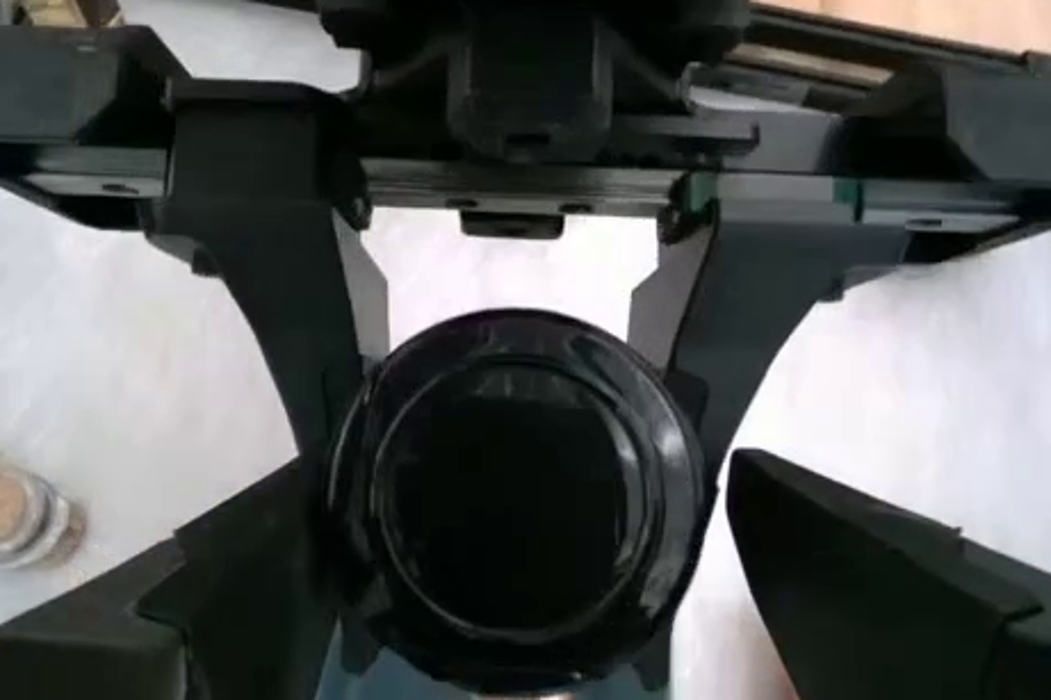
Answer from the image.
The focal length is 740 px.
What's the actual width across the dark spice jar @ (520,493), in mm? 46
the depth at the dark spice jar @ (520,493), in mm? 87
